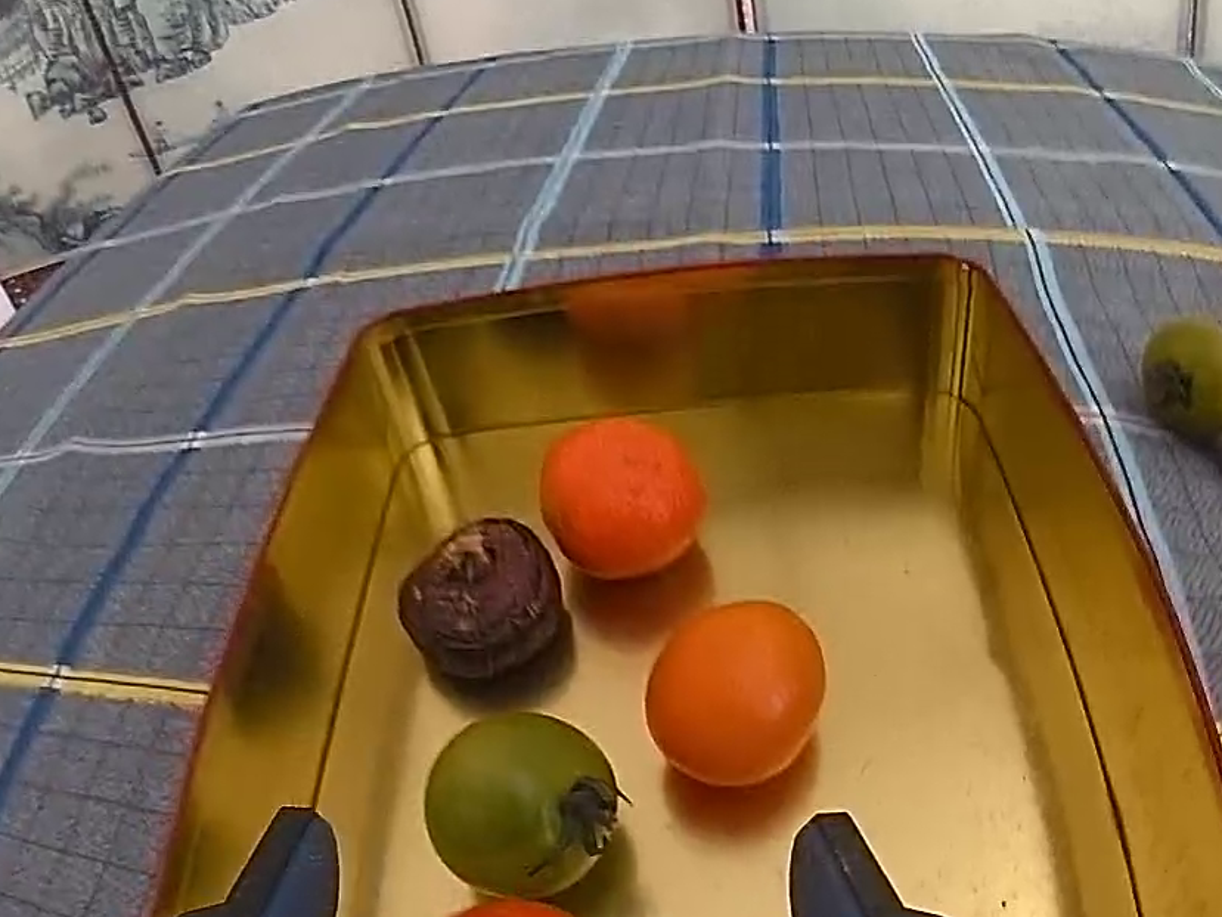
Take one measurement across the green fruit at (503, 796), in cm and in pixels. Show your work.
Real size ≈ 3.5 cm
Endpoints: (434, 762), (606, 848)
Size in pixels = √((606 − 434)² + (848 − 762)²) = 192 px
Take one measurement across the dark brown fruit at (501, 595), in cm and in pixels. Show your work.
Real size ≈ 3.8 cm
Endpoints: (419, 653), (553, 560)
Size in pixels = √((553 − 419)² + (653 − 560)²) = 163 px
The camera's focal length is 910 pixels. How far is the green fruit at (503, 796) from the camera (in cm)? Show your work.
Depth = focal length × real size / size in pixels = 910 × 3.5 / 192 = 16.6 cm
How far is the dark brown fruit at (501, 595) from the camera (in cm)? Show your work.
Depth = focal length × real size / size in pixels = 910 × 3.8 / 163 = 21.2 cm
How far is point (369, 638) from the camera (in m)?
0.231
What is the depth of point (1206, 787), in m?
0.118
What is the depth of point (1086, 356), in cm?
25.6
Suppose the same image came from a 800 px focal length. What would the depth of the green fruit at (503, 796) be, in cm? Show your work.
Depth = focal length × real size / size in pixels = 800 × 3.5 / 192 = 14.6 cm
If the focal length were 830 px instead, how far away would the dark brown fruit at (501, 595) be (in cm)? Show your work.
Depth = focal length × real size / size in pixels = 830 × 3.8 / 163 = 19.3 cm
